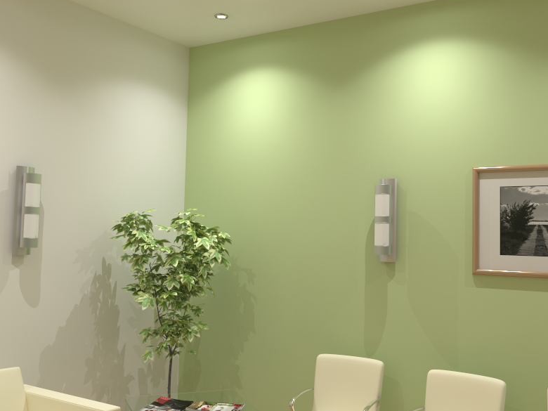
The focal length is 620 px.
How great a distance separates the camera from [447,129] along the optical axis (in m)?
4.15

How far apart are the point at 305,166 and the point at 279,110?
526 millimetres

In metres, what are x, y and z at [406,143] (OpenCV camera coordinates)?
(0.92, -0.43, 4.32)

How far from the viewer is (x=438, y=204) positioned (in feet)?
13.7

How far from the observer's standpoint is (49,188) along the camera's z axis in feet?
14.2

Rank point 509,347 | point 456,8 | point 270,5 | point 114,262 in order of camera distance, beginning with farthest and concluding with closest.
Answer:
point 114,262 → point 270,5 → point 456,8 → point 509,347

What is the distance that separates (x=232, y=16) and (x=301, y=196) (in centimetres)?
146

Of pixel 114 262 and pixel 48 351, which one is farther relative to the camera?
pixel 114 262

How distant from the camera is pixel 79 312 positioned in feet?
14.9

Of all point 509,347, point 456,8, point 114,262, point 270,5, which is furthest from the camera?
point 114,262

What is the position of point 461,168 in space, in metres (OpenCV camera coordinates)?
(1.24, -0.24, 4.08)

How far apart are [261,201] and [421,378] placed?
5.94ft

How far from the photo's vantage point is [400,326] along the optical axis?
4.26m

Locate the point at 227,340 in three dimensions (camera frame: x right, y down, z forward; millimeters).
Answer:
(-373, 1097, 5097)

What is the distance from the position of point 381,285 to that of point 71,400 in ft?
6.98

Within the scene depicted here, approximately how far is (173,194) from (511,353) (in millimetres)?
2947

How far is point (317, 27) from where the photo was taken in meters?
4.78

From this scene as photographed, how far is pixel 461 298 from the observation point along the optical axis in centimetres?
404

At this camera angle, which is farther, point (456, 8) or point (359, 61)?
point (359, 61)

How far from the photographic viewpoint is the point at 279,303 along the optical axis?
15.9 ft

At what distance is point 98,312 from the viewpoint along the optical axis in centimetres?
468

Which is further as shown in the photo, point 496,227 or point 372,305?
point 372,305

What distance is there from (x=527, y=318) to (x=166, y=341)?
2519 millimetres
